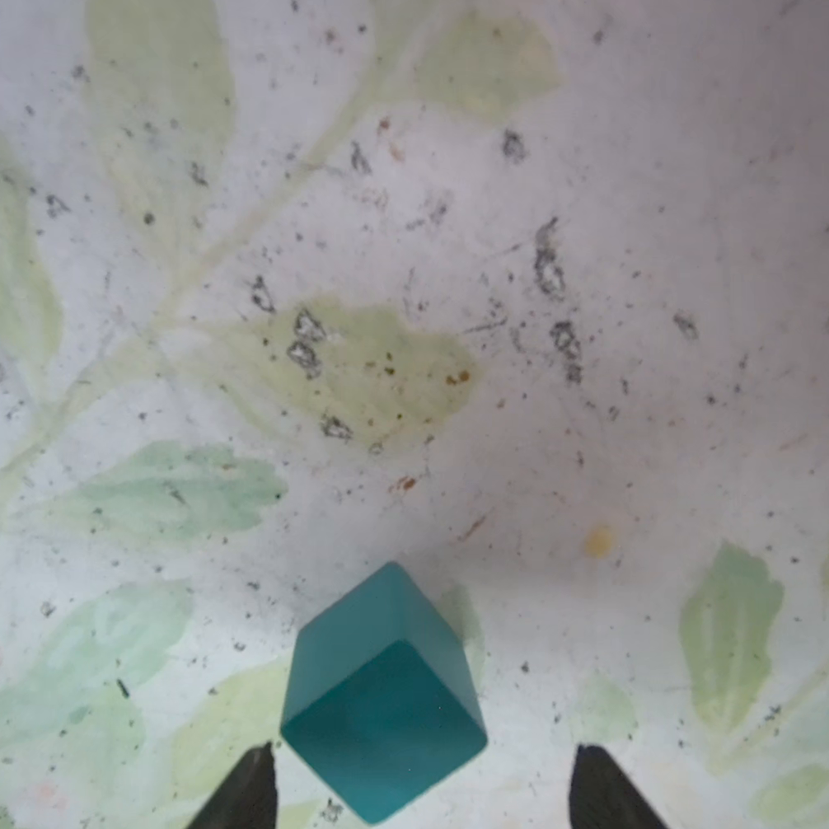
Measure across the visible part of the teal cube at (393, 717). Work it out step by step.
Real size ≈ 4.1 cm
Edge pixels: (316, 616), (440, 779)
Size in the image = √((440 - 316)² + (779 - 616)²) = 205 px
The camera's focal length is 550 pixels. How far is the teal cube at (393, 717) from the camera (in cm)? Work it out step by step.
Depth = focal length × real size / size in the image = 550 × 4.1 / 205 = 11.0 cm
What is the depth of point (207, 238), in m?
0.106
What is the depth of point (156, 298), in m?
0.108
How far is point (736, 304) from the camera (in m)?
0.120
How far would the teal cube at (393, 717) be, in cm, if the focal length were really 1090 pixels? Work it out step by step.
Depth = focal length × real size / size in the image = 1090 × 4.1 / 205 = 21.8 cm
